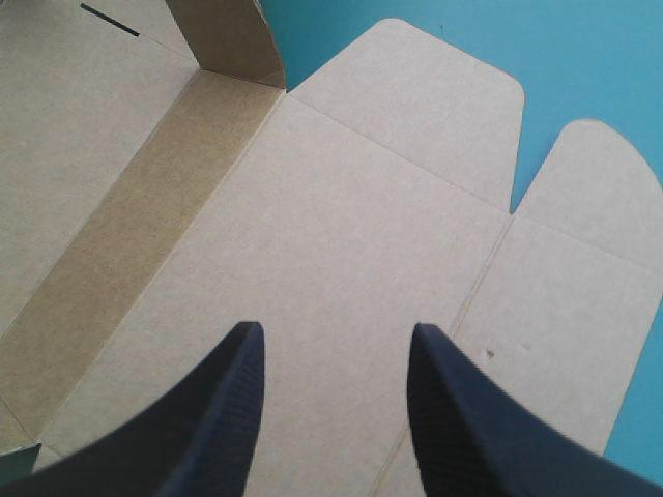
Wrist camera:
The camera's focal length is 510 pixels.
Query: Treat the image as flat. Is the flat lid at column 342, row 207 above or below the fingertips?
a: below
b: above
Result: b: above
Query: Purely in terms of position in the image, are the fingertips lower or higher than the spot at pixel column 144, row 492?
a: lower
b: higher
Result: b: higher
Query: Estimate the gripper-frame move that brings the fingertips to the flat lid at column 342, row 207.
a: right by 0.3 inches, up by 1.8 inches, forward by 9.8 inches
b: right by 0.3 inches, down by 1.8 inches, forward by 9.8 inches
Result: b: right by 0.3 inches, down by 1.8 inches, forward by 9.8 inches
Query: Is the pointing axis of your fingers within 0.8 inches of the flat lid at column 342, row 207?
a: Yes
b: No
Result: b: No
